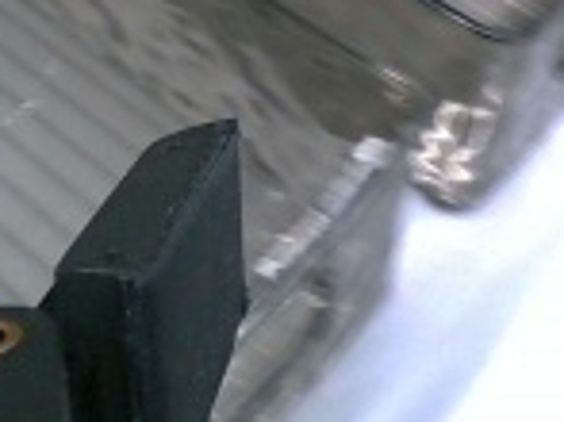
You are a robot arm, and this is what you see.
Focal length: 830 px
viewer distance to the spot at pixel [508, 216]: 0.236 m
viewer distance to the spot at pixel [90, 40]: 0.266 m
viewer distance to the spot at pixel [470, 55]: 0.179 m
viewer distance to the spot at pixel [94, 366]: 0.073 m
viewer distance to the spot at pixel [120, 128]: 0.253 m
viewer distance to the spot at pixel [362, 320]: 0.220 m
